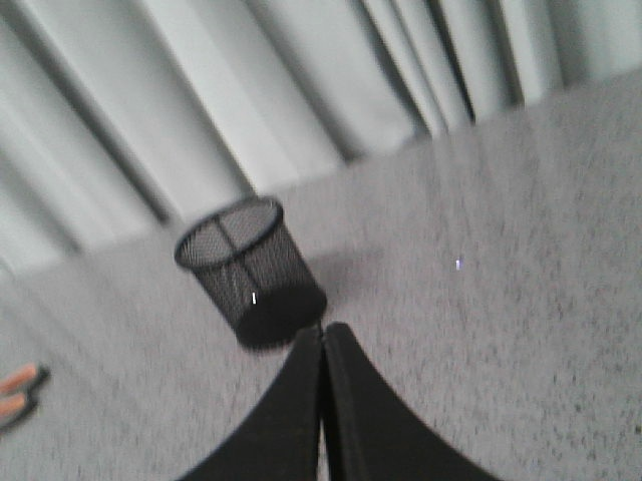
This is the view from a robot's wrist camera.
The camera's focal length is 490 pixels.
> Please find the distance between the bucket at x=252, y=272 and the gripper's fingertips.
I'd put it at 23 centimetres.
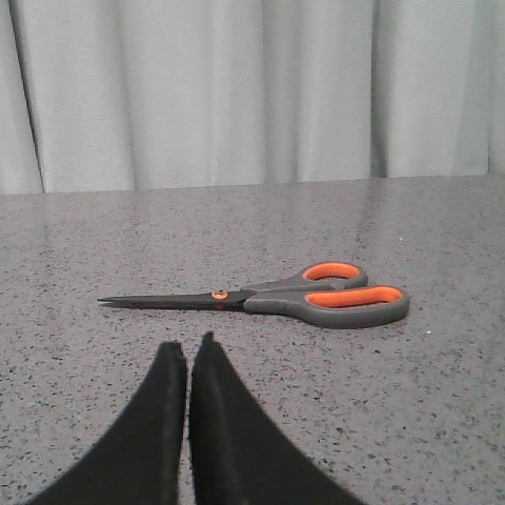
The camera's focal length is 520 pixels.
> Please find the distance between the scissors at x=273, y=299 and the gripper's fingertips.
I'd put it at 23 centimetres.
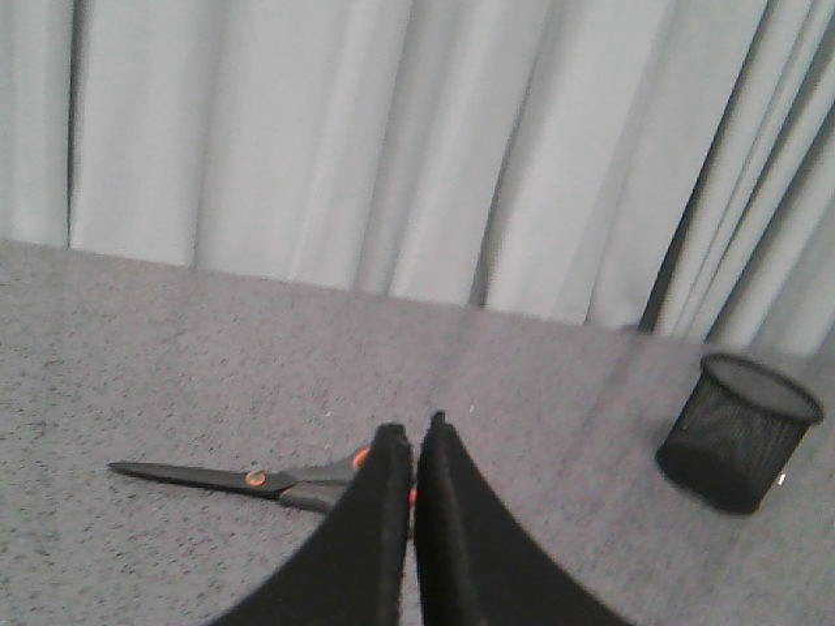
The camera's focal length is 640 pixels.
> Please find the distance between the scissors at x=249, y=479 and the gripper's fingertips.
I'd put it at 29 centimetres.
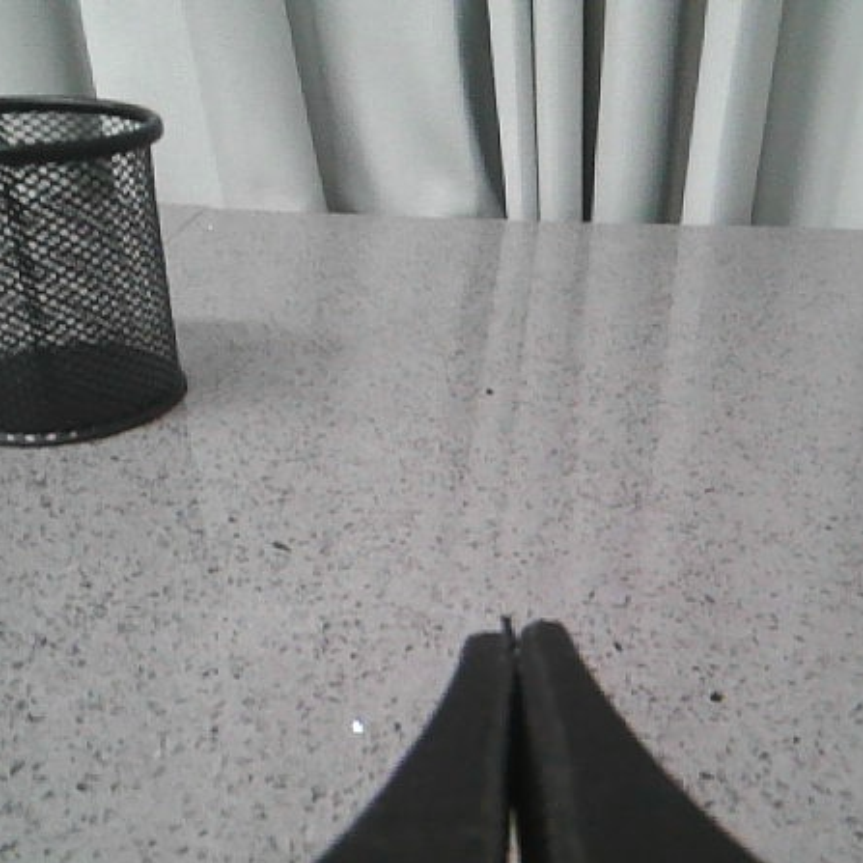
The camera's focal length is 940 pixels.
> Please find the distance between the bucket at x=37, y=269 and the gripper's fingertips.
I'd put it at 24 centimetres.
